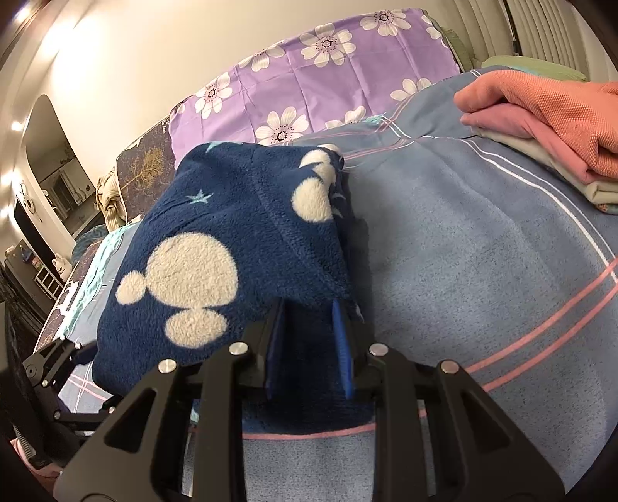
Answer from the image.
Tell me if the purple flowered pillow @ (328,77) is farther away than the spot at (486,375). Write 1 for yes and 0 for no.
=> 1
Depth estimate for the blue-grey spread @ (483,251), please. [m] A rough figure will do.
=> Around 0.12 m
Distance of the fleece garment @ (232,239) from the lens, in m? A rough figure will do.
=> Around 0.14 m
In this picture, how far from the camera is the spot at (294,225), in m? A rough figure will do.
=> Around 0.14 m
